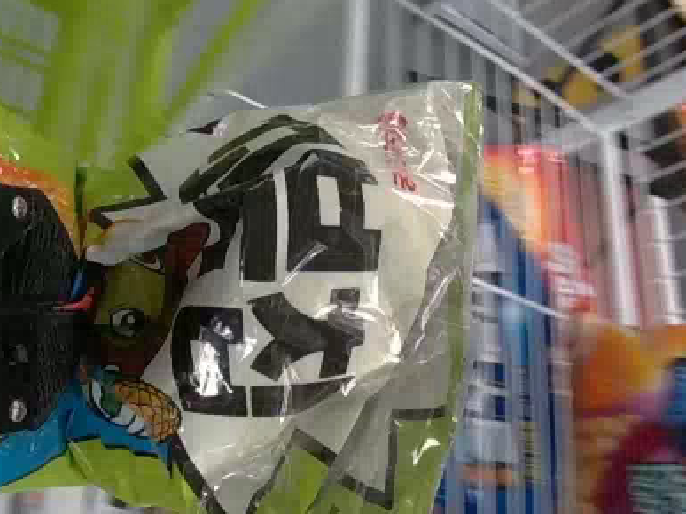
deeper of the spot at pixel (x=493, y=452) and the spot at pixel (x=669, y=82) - the spot at pixel (x=669, y=82)
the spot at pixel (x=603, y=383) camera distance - 15.3 inches
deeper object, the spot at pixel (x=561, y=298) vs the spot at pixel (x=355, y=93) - the spot at pixel (x=561, y=298)
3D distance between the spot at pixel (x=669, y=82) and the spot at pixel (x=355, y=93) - 10.6 inches
